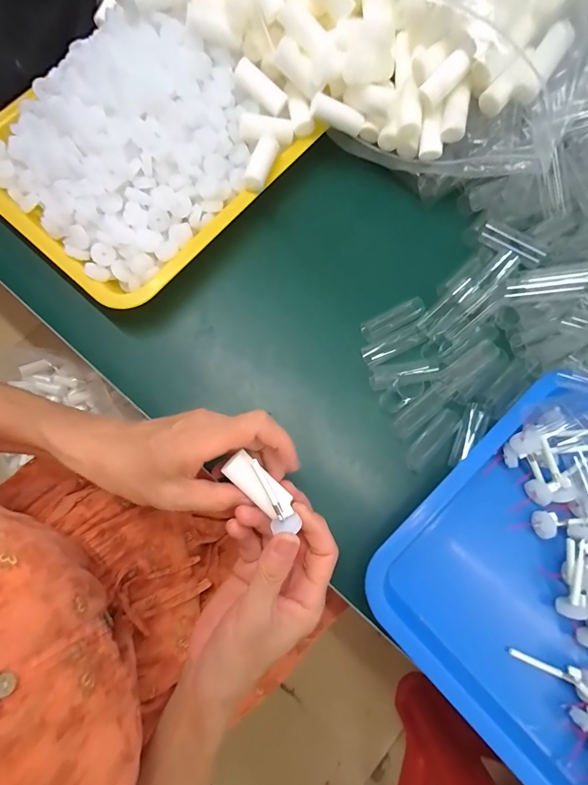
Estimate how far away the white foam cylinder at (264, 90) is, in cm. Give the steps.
Opposite edges: (236, 65), (283, 108)
True size ~ 6.1 cm
Apparent size = sqrt((283 - 236)**2 + (108 - 65)**2) = 64 px
Focal length ~ 370 px
Depth = focal length * true size / apparent size = 370 * 6.1 / 64 = 35.3 cm
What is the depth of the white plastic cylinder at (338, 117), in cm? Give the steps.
Opposite edges: (311, 101), (363, 127)
True size ~ 5.5 cm
Apparent size = sqrt((363 - 311)**2 + (127 - 101)**2) = 58 px
Depth = focal length * true size / apparent size = 370 * 5.5 / 58 = 35.1 cm
